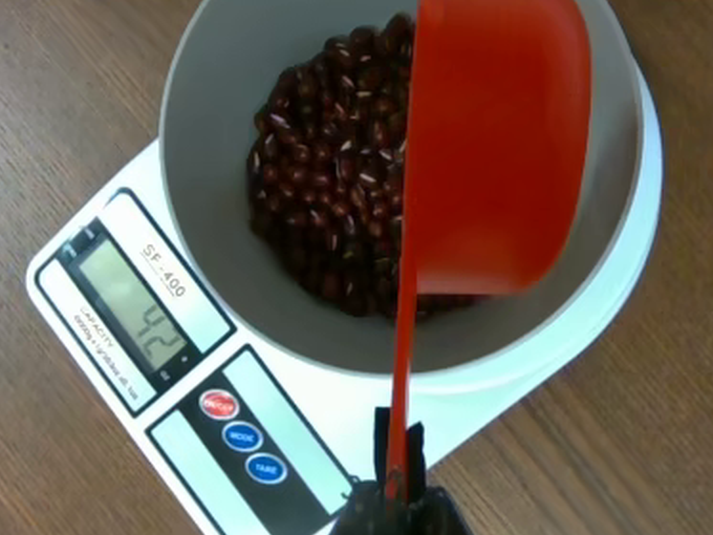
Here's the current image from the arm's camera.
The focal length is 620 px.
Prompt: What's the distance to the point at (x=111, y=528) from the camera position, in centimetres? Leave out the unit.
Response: 25.6

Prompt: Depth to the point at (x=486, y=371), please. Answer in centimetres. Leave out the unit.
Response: 19.2

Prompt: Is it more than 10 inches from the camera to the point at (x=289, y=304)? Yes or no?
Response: No.

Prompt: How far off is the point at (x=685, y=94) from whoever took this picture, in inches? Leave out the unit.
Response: 8.7

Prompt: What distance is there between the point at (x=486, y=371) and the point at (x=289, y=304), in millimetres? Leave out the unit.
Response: 65

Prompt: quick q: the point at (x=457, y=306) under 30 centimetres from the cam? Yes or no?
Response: Yes.

